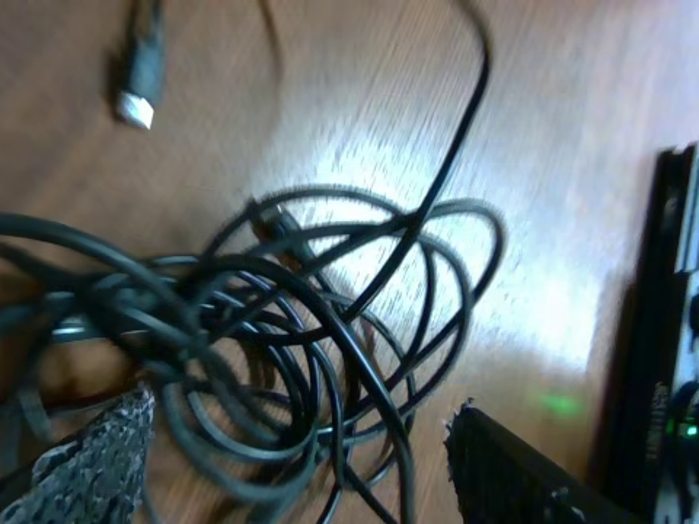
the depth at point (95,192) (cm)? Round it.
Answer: 14
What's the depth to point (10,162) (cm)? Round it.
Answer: 12
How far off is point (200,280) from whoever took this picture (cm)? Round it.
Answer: 14
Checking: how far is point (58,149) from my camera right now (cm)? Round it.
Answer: 13
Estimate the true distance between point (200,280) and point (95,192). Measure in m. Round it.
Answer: 0.04
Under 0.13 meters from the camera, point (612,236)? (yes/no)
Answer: No
